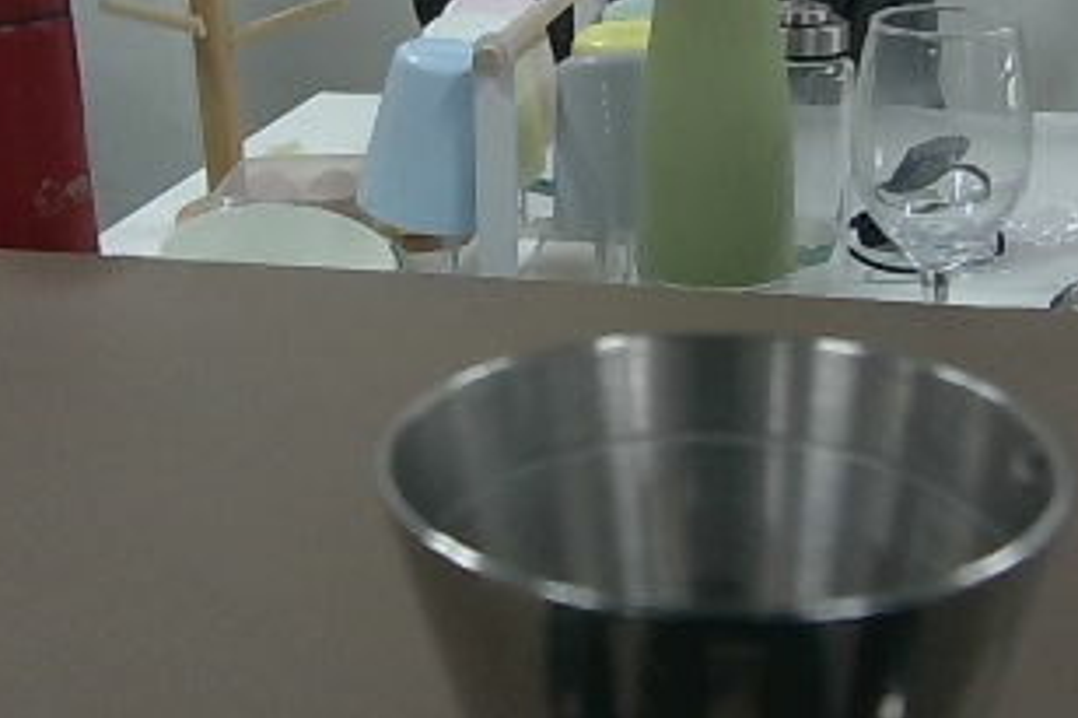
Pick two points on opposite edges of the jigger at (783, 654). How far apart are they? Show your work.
True size ≈ 6.2 cm
Edges: (442, 654), (1006, 654)
Size in pixels = 1006 - 442 = 564 px
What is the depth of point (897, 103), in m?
0.669
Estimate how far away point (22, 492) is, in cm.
48.7
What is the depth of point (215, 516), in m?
0.471
